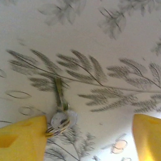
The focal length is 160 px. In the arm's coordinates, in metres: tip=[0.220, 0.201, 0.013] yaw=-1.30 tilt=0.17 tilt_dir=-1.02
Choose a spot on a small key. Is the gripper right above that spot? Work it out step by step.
Small key: at (58, 94)
Spot straight below the gripper: (89, 118)
Gap right in the picture ~ -0.016 m
Gap up in the picture ~ 0.020 m
Picture right, in the arm's axes = (cos(yaw), sin(yaw)) = (cos(-1.30), sin(-1.30)) = (0.267, -0.964)
Picture up, in the arm's axes = (-sin(yaw), cos(yaw)) = (0.964, 0.267)
Move = gap right * picture right + gap up * picture up = -0.016 * (0.267, -0.964) + 0.020 * (0.964, 0.267) = (0.015, 0.021) m
Goal = tip + move = (0.220, 0.201) + (0.015, 0.021) = (0.235, 0.222) m
Length of the move = sqrt(0.015**2 + 0.021**2) = 0.026 m
Lined up (within 0.02 m)? 0.026 >= 0.02, so no
